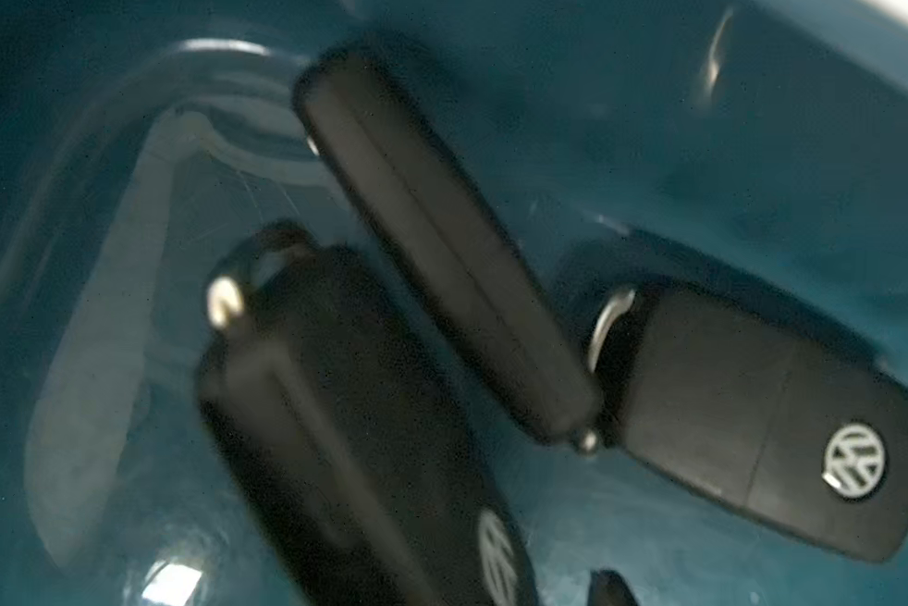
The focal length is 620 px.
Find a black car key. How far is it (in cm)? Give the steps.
Pixel: (784, 431)
Edge pixels: (718, 502), (795, 333)
Span in pixels = √((795 − 718)² + (502 − 333)²) = 186 px
Physical span ≈ 2.9 cm
Distance from the camera = focal length × physical span / span in pixels = 620 × 2.9 / 186 = 9.7 cm
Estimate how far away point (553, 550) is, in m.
0.119
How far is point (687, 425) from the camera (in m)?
0.103
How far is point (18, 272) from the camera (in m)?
0.105
